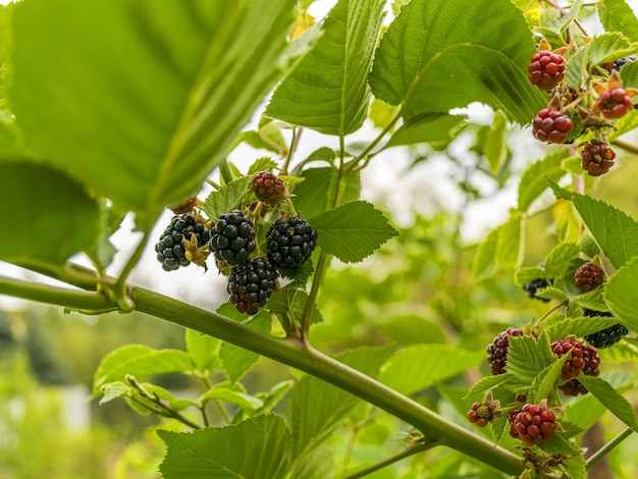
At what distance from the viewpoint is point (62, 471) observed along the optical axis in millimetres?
6168

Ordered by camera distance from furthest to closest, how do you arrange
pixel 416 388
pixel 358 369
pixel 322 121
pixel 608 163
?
pixel 416 388
pixel 358 369
pixel 322 121
pixel 608 163

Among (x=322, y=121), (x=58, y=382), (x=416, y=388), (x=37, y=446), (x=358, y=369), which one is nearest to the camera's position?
(x=322, y=121)

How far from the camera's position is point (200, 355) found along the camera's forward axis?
0.53 metres

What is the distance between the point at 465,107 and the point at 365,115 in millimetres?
66

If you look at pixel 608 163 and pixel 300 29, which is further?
pixel 300 29

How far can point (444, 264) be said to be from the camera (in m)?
1.24

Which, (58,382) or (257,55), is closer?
(257,55)

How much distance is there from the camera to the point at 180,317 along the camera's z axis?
318 mm

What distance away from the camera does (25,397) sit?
5.96 meters

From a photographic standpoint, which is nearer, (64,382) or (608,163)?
(608,163)

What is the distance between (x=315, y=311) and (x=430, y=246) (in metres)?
0.90

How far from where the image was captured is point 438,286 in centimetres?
122

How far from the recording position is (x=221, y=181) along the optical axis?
40 cm

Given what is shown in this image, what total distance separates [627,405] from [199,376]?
338 mm

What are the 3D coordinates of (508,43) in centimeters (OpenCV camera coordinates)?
(11, -11, 38)

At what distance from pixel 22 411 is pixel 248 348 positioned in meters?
6.43

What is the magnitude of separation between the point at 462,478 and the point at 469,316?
1.97ft

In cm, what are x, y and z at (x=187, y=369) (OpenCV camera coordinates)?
(-11, 11, 54)

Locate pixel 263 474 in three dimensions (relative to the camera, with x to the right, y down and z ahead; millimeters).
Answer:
(-37, 157, 433)

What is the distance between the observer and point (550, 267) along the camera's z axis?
41 centimetres

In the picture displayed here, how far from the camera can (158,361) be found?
1.70ft

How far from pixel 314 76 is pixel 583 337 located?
21cm
